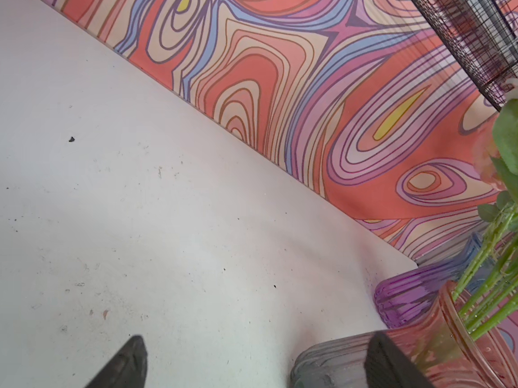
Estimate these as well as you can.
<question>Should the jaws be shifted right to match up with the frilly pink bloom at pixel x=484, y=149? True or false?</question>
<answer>true</answer>
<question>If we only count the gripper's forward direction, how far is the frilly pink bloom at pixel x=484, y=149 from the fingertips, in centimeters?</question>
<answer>roughly 21.3 centimeters</answer>
